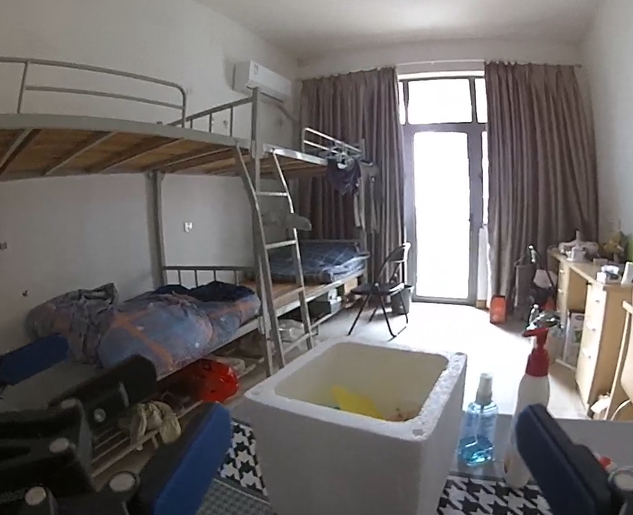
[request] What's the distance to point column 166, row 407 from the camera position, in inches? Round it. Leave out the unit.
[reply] 63
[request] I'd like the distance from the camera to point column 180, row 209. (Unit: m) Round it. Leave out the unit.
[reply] 2.82
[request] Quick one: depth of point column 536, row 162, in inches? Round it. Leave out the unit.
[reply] 123
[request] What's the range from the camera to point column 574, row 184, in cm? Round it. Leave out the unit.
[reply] 294
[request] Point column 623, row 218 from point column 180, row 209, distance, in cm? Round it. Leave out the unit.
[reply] 365
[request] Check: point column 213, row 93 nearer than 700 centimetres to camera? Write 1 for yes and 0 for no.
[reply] 1
